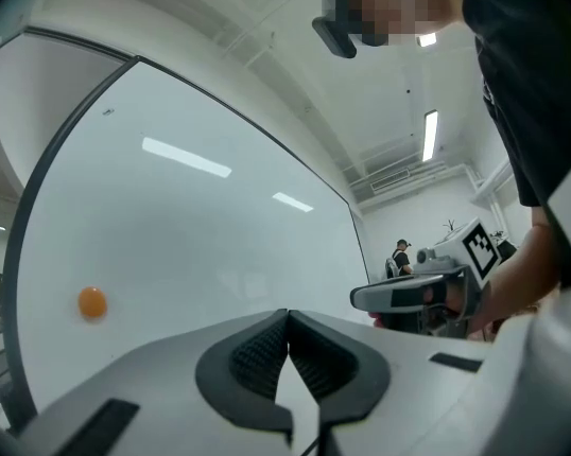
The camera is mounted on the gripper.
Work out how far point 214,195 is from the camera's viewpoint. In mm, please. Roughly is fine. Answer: 265
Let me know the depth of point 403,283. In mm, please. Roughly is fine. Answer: 142
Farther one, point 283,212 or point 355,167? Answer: point 355,167
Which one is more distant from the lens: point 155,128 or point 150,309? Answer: point 155,128
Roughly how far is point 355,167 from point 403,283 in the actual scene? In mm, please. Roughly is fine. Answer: 3697
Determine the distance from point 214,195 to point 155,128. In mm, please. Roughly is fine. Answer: 159
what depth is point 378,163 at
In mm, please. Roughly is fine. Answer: 3213
